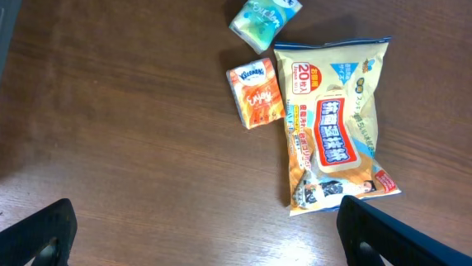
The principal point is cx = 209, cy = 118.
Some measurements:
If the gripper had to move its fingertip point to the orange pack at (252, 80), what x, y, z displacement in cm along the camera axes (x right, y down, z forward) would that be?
(5.1, -7.6, 21.6)
